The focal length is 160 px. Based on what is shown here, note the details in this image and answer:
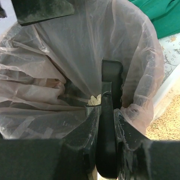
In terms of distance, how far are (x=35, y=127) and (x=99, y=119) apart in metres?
0.159

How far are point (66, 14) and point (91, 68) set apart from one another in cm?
11.7

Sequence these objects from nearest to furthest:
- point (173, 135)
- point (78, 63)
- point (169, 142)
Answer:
point (169, 142) → point (78, 63) → point (173, 135)

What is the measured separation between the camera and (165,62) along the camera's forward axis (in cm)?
44.5

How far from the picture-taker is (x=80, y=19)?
0.269 metres

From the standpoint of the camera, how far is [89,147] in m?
0.070

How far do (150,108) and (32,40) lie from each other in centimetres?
22.3

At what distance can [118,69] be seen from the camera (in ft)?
0.626

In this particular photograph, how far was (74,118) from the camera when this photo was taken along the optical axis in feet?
1.087

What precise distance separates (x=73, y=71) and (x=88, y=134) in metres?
0.270

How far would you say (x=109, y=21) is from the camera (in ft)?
0.816

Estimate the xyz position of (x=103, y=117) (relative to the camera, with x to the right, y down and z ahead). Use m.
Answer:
(0.010, 0.021, 0.123)

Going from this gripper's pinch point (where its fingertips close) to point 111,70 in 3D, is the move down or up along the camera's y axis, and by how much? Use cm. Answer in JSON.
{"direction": "up", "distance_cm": 4.4}

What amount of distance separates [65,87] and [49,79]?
0.075 metres

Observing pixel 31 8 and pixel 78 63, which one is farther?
pixel 78 63

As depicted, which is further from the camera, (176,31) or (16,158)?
(176,31)

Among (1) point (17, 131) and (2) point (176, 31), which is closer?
(1) point (17, 131)

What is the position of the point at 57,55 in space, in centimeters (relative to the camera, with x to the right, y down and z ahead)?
(-6.1, -6.5, 32.1)

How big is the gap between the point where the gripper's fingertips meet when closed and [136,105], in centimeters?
4.3

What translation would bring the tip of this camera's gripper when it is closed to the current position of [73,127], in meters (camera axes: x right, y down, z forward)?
(-0.044, 0.049, 0.157)

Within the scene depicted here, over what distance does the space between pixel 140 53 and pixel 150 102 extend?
0.231 ft

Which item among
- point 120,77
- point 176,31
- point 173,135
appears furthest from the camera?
point 176,31

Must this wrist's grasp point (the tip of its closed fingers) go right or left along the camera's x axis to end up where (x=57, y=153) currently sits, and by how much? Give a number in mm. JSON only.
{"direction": "left", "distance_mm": 23}

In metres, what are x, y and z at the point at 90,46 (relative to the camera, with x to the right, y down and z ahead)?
(0.002, -0.078, 0.296)

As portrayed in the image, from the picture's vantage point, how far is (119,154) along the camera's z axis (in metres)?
0.084

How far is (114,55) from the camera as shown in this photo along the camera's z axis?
0.890 feet

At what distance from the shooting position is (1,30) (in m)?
0.509
